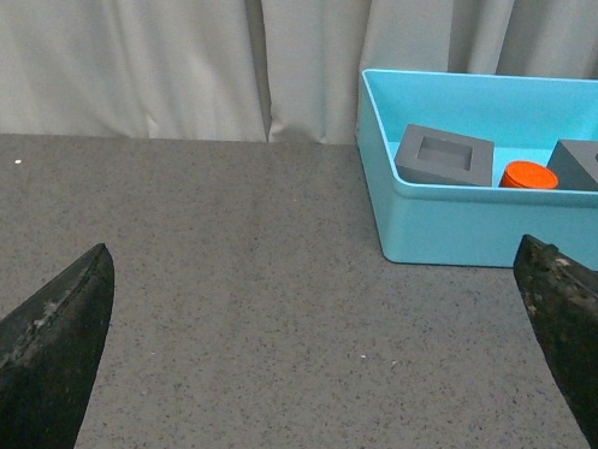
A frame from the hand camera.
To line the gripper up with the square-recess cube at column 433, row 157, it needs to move 6.4 in to the right.
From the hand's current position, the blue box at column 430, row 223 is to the right.
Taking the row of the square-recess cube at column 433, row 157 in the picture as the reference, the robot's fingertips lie below it.
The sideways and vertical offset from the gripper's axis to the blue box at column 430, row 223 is 5.5 in to the right and 7.5 in down.
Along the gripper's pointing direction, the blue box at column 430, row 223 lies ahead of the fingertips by 10.5 in.
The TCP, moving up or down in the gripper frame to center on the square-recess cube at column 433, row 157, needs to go 6.5 in down.
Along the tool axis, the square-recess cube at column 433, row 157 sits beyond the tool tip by 13.6 in.
